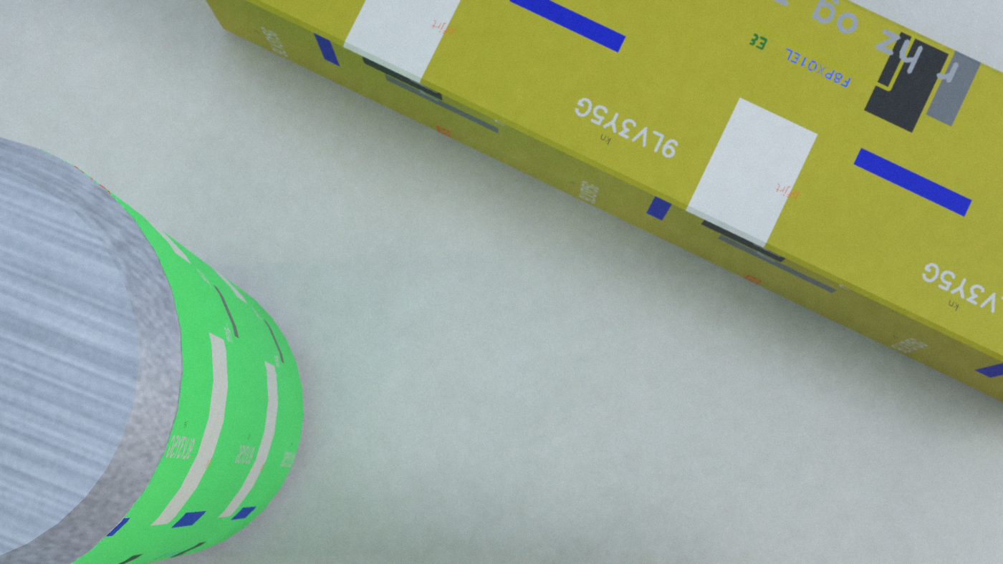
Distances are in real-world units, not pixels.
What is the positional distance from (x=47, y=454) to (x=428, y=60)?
0.12m

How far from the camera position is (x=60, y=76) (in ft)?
1.11

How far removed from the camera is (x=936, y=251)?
11.70 inches

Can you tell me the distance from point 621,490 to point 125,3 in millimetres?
130

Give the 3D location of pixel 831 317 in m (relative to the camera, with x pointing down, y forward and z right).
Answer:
(0.006, 0.331, 0.060)

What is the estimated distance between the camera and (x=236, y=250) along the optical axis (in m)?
0.34

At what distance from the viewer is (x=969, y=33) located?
1.118ft

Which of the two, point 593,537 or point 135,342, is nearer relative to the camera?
point 135,342

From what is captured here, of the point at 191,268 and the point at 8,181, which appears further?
the point at 191,268

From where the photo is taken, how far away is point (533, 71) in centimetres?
30.0

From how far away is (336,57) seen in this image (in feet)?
1.03

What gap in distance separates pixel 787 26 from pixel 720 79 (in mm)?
14

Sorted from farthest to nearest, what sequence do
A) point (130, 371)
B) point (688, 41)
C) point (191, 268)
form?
1. point (688, 41)
2. point (191, 268)
3. point (130, 371)

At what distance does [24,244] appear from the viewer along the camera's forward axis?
0.660 feet

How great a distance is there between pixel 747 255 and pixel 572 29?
0.05 meters

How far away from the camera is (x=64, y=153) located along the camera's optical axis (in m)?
0.34

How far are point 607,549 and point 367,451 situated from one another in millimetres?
47

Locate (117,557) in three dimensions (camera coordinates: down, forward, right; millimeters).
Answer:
(34, 228, -48)

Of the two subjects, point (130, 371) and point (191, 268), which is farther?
point (191, 268)

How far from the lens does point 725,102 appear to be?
0.984 ft

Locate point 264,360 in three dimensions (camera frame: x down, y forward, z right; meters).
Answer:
(0.012, 0.279, -0.036)

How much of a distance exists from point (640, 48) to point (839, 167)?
0.04 m

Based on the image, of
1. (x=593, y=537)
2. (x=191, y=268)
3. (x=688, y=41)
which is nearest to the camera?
(x=191, y=268)
